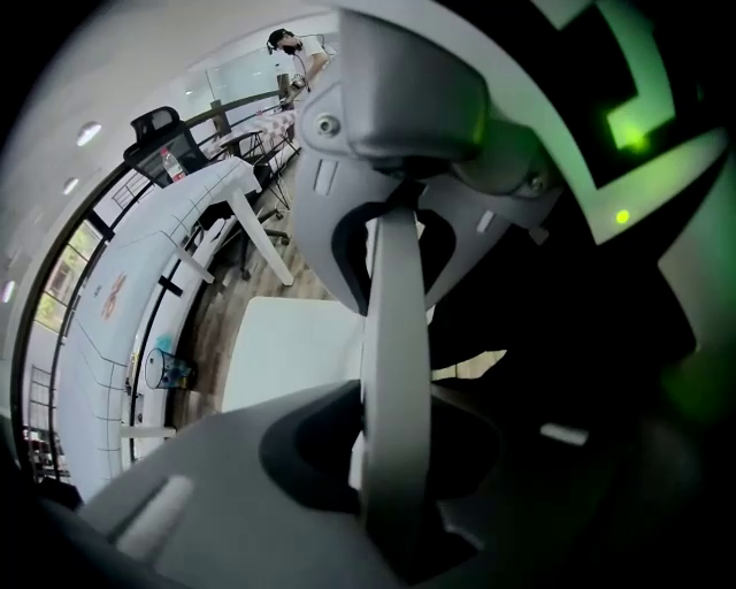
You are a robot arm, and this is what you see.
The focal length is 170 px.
depth to point 409,405: 4.3 centimetres
3D distance between point 270,200 and the top rail at 392,335: 195.7 centimetres
point-to-point distance point 487,209–point 232,200: 76.5 centimetres
